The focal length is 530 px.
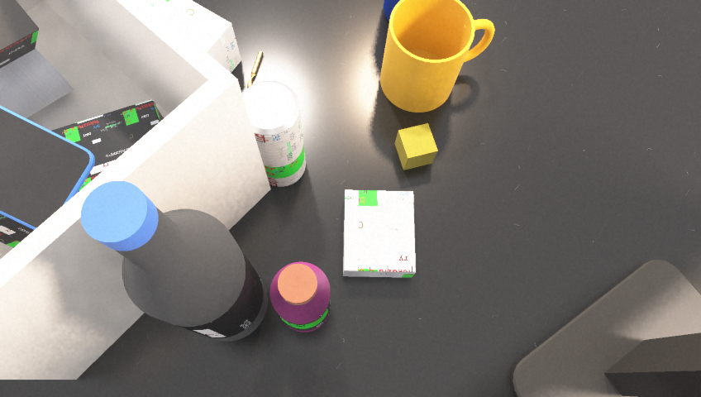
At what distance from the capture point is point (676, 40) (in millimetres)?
653

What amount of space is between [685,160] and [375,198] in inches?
14.23

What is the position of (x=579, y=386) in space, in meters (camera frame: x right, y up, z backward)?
(0.219, -0.180, -0.506)

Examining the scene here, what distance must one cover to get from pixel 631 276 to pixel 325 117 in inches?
14.36

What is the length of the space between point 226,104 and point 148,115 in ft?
0.474

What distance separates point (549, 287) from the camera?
546mm

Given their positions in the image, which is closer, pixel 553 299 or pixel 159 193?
pixel 159 193

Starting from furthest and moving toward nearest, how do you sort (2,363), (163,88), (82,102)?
1. (82,102)
2. (163,88)
3. (2,363)

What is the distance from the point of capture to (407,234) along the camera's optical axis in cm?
52.8

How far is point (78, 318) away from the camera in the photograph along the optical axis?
16.42 inches

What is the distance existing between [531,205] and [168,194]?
378 millimetres

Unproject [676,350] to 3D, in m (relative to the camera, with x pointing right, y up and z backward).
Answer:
(0.273, -0.127, -0.443)

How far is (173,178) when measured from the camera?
1.260 ft

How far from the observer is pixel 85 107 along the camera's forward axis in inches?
23.17

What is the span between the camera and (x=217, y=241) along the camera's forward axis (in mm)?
339

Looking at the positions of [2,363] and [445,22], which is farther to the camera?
[445,22]

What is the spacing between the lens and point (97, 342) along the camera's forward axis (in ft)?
1.574

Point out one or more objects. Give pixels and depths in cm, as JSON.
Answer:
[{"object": "mug", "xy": [429, 40], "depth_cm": 61.0}, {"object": "bottle", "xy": [178, 263], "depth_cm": 30.3}]
